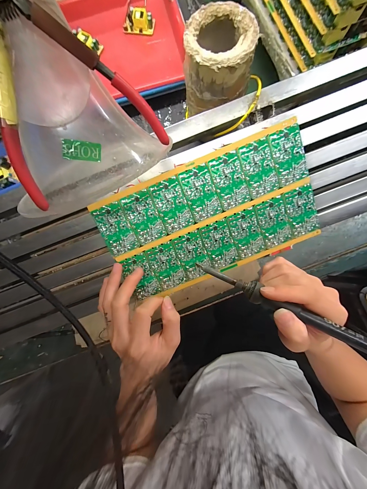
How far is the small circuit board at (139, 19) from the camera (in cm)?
38.7
